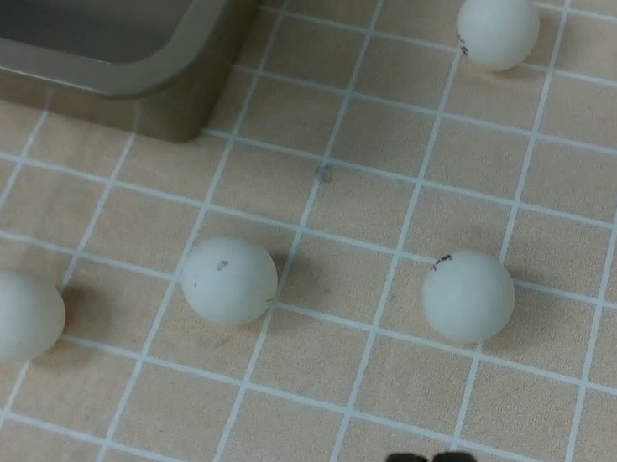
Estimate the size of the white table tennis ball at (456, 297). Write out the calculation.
True size: about 3.8 cm
Edge pixels: (421, 297), (514, 297)
Apparent size = 514 - 421 = 93 px
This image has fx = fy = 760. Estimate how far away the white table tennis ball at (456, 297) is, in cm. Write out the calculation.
Depth = focal length * true size / apparent size = 760 * 3.8 / 93 = 31.1 cm
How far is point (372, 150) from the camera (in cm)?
37.5
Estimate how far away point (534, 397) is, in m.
0.331
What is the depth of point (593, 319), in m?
0.343
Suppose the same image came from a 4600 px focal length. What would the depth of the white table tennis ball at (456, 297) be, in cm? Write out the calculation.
Depth = focal length * true size / apparent size = 4600 * 3.8 / 93 = 188.0 cm
